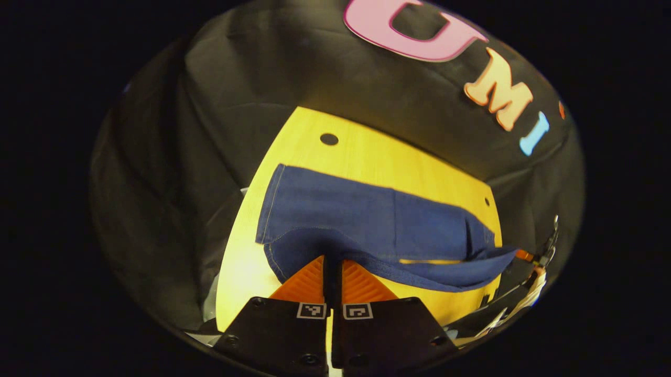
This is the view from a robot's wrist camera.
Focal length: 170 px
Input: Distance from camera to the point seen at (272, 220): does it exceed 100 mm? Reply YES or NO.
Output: YES
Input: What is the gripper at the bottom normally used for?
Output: grasping and holding things
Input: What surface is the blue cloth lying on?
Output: a yellow wooden board or tabletop
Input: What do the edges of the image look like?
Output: black, around a rounded fisheye view
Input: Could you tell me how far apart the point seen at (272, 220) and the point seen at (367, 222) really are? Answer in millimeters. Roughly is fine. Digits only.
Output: 192
